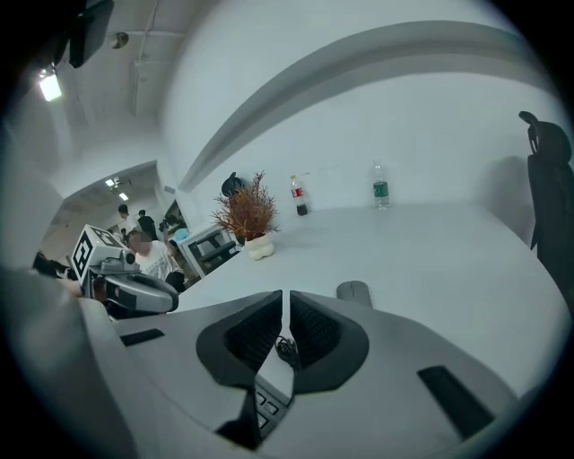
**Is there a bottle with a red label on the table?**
Yes, there is

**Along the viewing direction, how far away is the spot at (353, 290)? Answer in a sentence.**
The spot at (353, 290) sits about 227 mm away.

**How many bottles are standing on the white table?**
There are two bottles on the table.

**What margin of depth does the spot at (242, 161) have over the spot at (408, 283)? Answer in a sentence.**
The spot at (242, 161) sits 796 mm further back.

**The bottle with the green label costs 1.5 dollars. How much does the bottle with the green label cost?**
1.5 dollars

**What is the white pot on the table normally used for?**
Holding a plant

